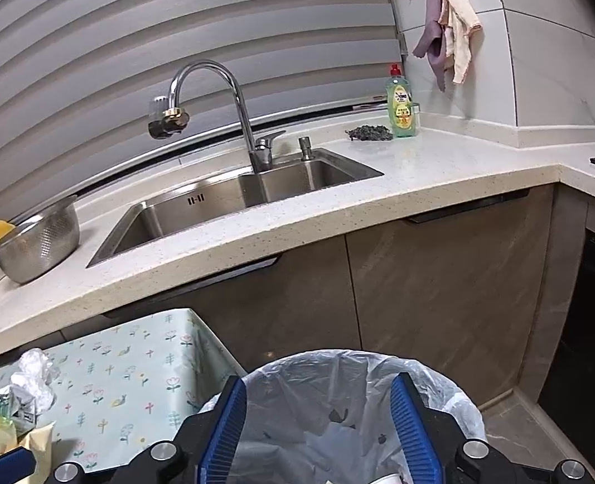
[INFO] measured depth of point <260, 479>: 0.33 meters.
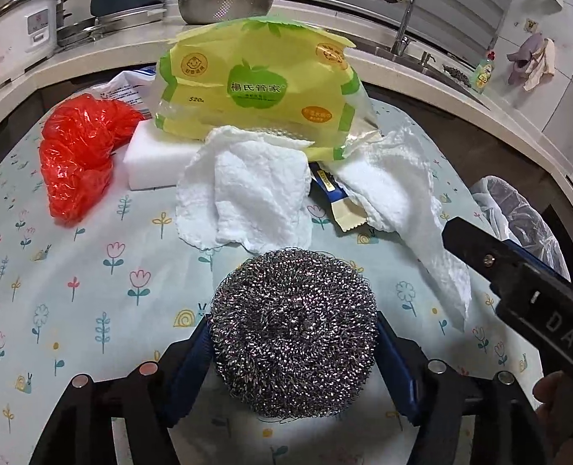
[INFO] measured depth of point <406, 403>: 0.06 meters.
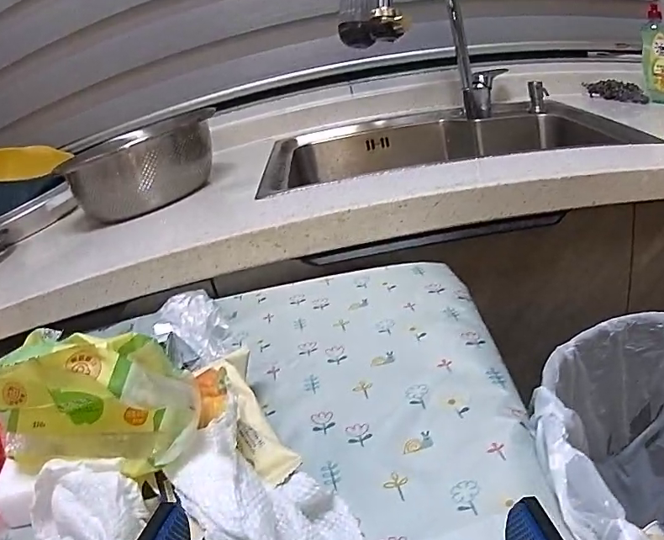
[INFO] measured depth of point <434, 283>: 0.50 meters.
